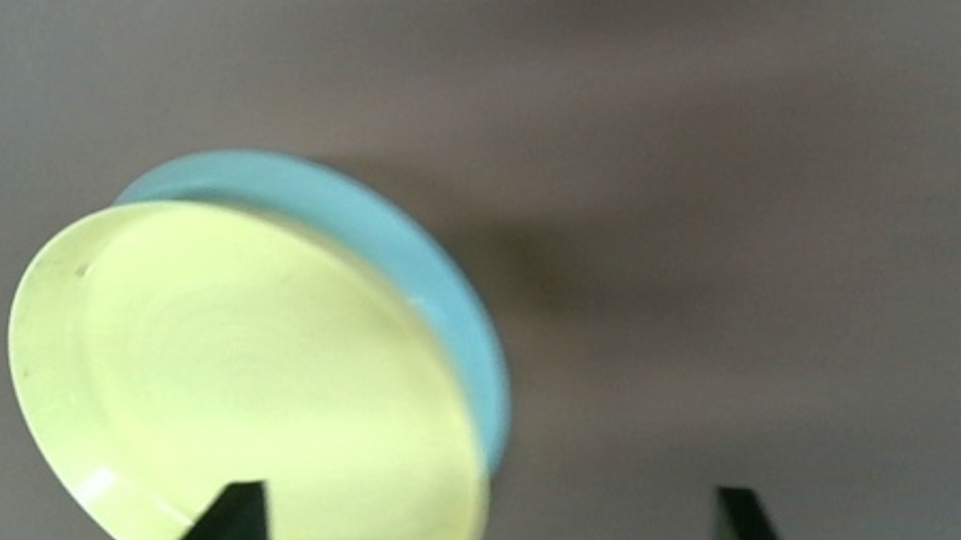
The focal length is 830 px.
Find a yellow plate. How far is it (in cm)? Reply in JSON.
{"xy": [198, 345], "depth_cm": 29.1}
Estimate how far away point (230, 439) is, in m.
0.30
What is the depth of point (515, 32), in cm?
25.6
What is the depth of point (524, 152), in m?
0.27
